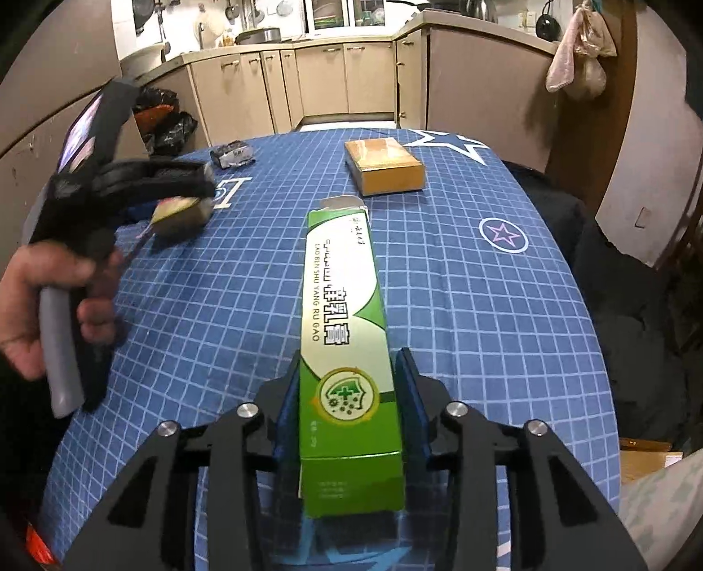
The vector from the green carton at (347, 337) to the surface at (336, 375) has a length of 16 mm.
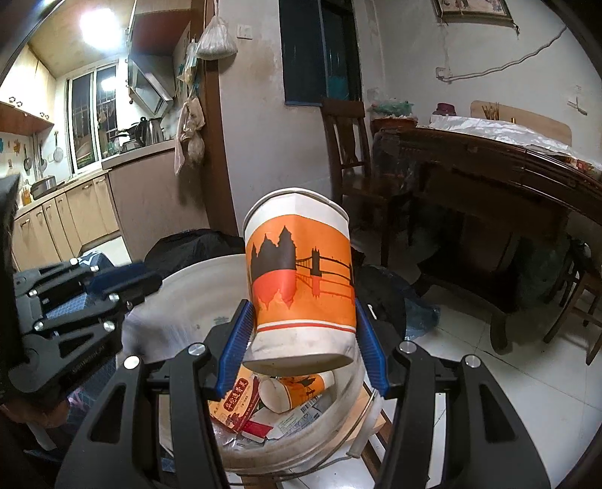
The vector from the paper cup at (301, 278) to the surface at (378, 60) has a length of 1970 mm.
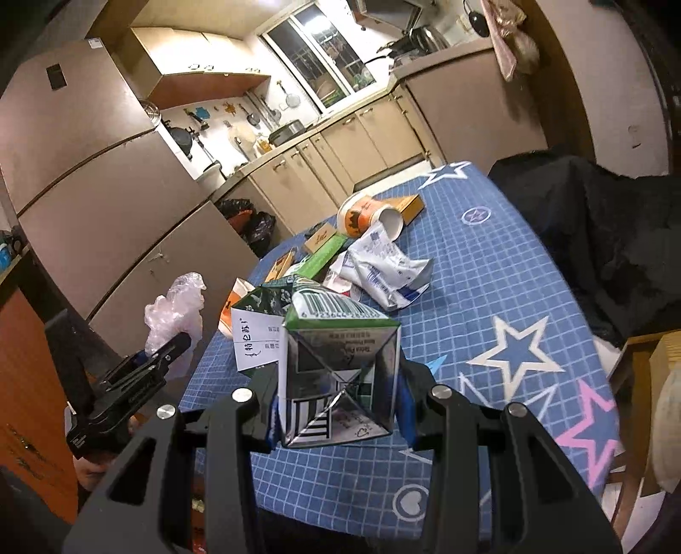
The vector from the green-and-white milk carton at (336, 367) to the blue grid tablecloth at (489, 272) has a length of 208 mm.
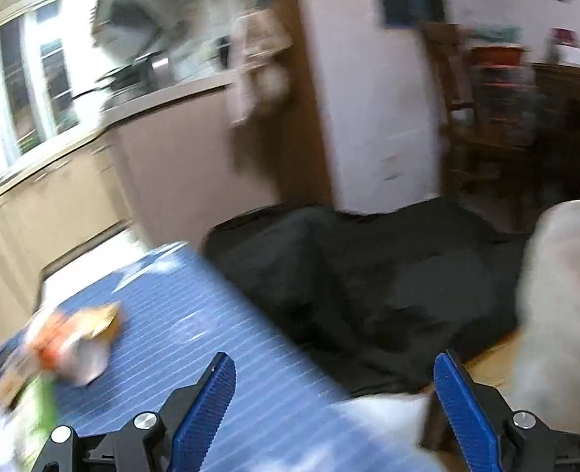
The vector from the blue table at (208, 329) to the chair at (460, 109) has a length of 1471 mm.
